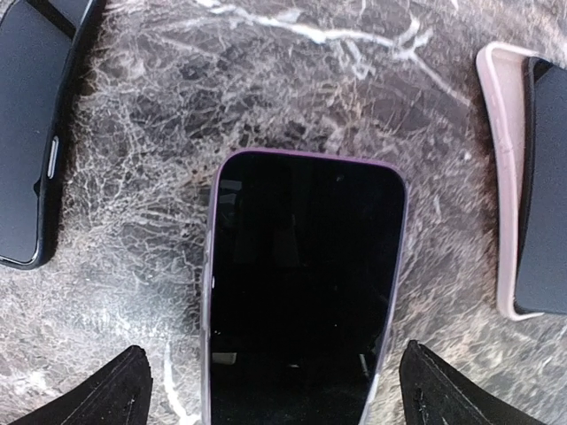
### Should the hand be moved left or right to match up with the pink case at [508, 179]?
right

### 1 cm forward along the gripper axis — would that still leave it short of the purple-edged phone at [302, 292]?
yes

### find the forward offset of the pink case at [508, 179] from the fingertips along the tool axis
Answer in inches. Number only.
2.0

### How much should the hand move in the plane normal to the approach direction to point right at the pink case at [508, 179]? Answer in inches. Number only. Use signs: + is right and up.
(4.4, 2.0)

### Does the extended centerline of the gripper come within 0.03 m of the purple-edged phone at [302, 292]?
yes

